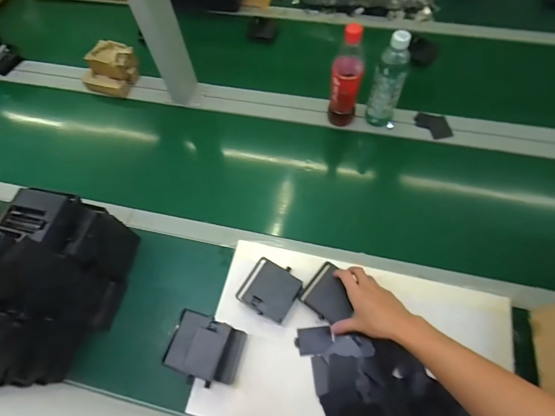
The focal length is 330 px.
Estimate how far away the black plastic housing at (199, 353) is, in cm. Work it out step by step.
Edge pixels: (171, 338), (238, 365)
True span ≈ 12.1 cm
Apparent span = √((238 - 171)² + (365 - 338)²) = 72 px
Depth = focal length · true span / apparent span = 330 · 12.1 / 72 = 55.5 cm
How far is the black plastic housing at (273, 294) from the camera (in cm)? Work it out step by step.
Edge pixels: (289, 267), (258, 313)
True span ≈ 10.3 cm
Apparent span = √((289 - 258)² + (313 - 267)²) = 55 px
Depth = focal length · true span / apparent span = 330 · 10.3 / 55 = 61.8 cm
